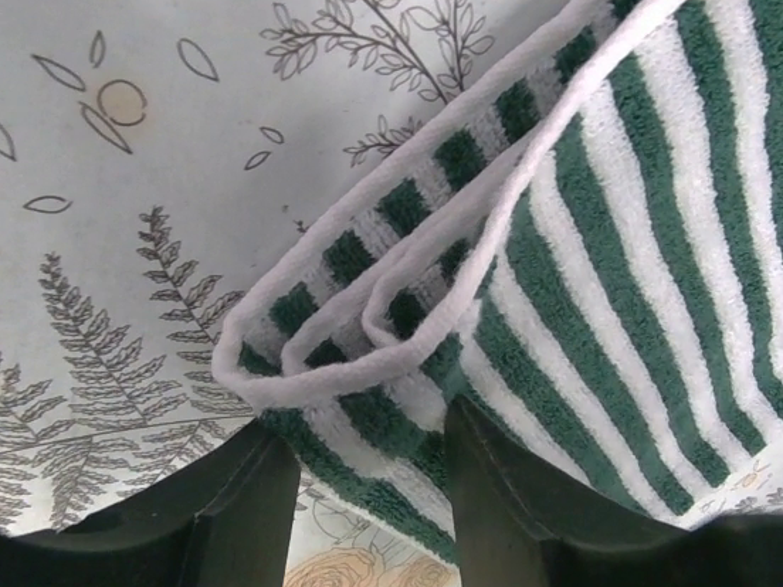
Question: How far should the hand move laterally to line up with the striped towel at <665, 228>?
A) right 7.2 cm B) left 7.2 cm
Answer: A

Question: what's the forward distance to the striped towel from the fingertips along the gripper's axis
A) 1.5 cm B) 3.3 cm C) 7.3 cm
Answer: B

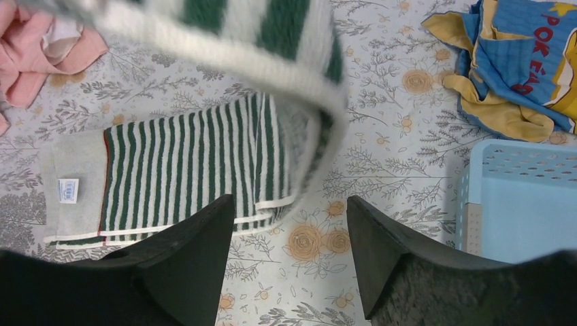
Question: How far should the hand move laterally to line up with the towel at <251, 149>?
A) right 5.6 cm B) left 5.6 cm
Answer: B

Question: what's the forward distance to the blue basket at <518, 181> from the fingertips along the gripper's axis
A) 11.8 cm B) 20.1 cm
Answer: A

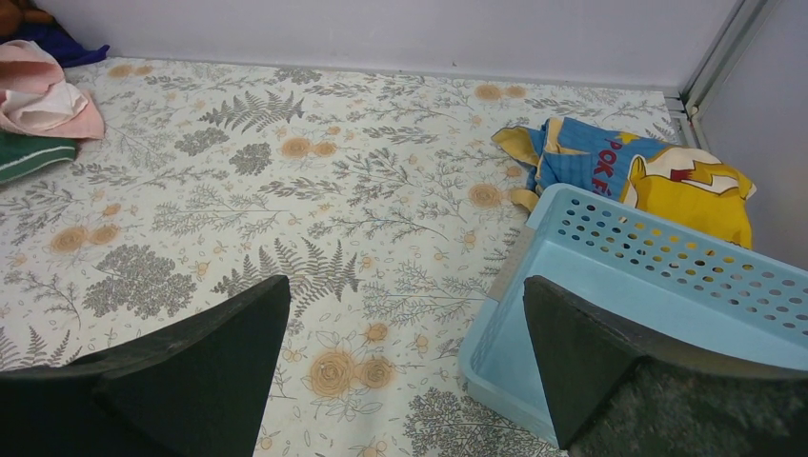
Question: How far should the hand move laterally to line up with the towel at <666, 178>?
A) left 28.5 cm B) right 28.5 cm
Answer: B

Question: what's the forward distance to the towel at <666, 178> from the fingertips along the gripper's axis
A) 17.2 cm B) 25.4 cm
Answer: B

